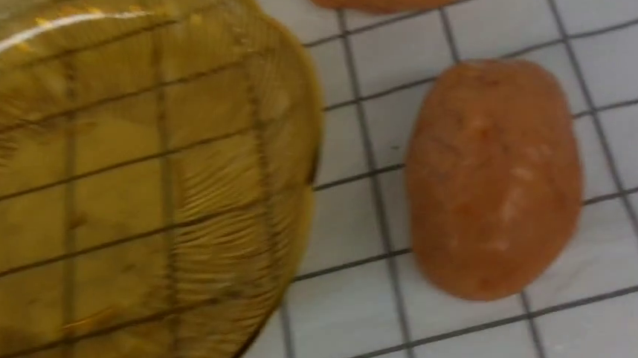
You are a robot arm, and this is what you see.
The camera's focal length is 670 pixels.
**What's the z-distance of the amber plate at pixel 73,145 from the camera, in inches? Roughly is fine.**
13

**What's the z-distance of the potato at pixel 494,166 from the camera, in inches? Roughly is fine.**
9

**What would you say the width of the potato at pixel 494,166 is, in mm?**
62

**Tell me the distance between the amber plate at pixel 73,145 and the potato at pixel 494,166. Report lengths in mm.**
213

